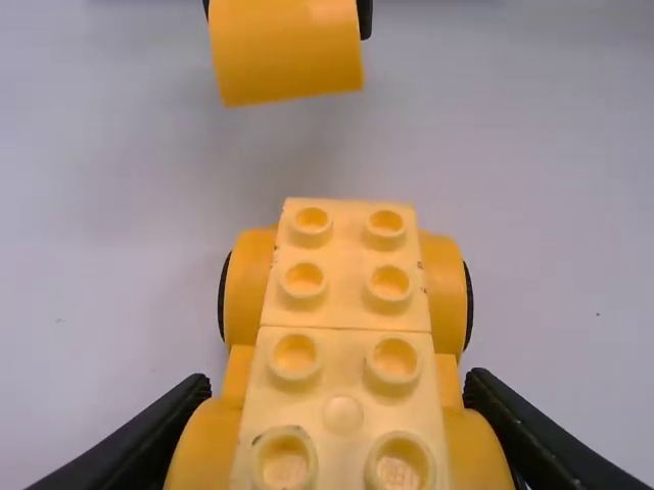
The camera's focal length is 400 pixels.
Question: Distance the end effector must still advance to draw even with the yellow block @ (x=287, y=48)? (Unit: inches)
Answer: 1.0 inches

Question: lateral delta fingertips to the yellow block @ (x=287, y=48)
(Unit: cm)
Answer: 1.1 centimetres to the left

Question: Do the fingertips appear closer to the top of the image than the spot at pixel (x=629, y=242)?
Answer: no

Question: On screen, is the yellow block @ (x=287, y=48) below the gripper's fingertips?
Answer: no

